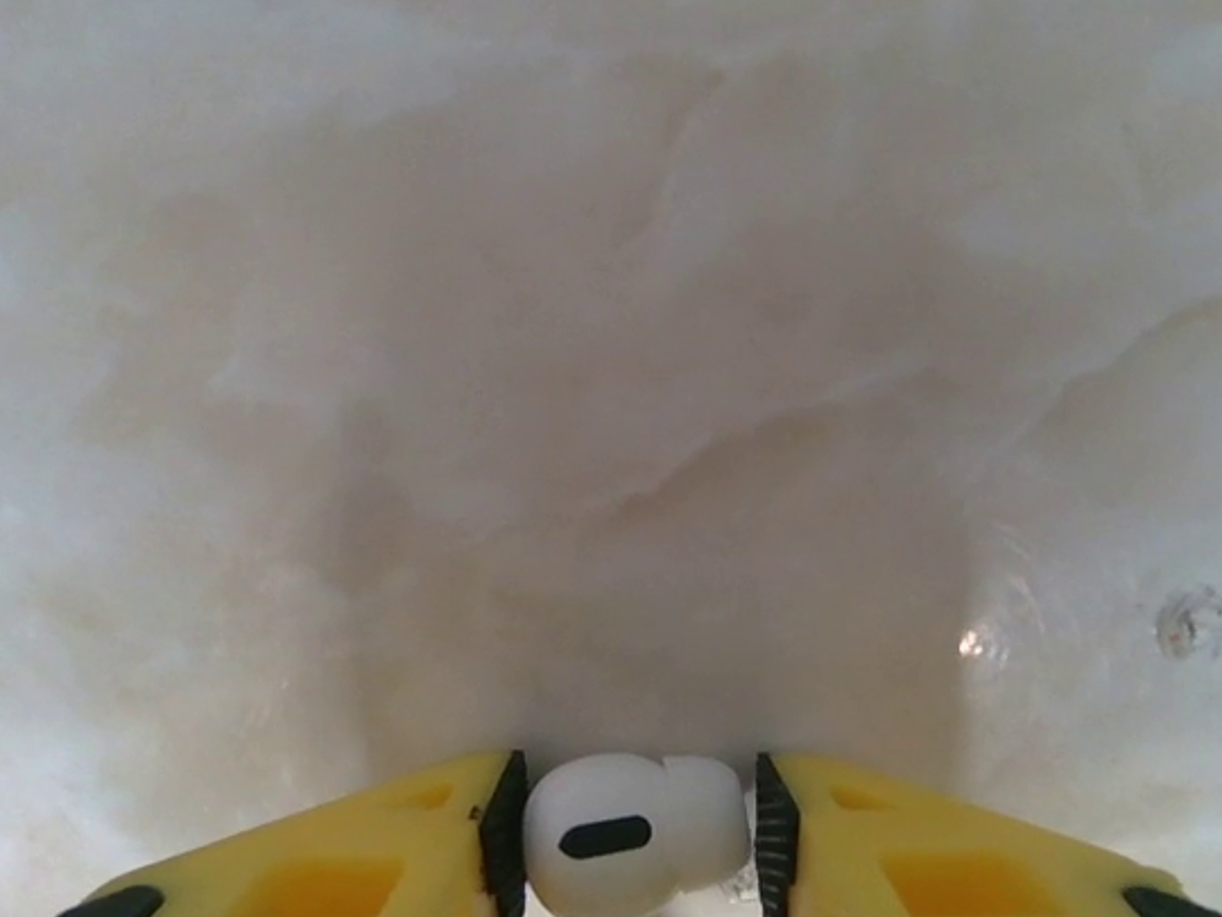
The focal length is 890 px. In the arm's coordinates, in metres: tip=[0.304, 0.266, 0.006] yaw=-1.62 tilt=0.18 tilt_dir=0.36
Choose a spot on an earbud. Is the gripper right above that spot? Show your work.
Earbud: pixel (625, 832)
Going straight down, the gripper lands at: (644, 794)
Error right in the image ≈ -0.001 m
Error up in the image ≈ 0.004 m
Image right, in the arm's axes = (cos(yaw), sin(yaw)) = (cos(-1.62), sin(-1.62)) = (-0.049, -0.999)
Image up, in the arm's axes = (-sin(yaw), cos(yaw)) = (0.999, -0.049)
Move = error right × image right + error up × image up = -0.001 × (-0.049, -0.999) + 0.004 × (0.999, -0.049) = (0.004, 0.001) m
Goal = tip + move = (0.304, 0.266) + (0.004, 0.001) = (0.308, 0.267) m
Length of the move = √(0.004² + 0.001²) = 0.004 m
Lined up (within 0.02 m)? 0.004 < 0.02, so yes
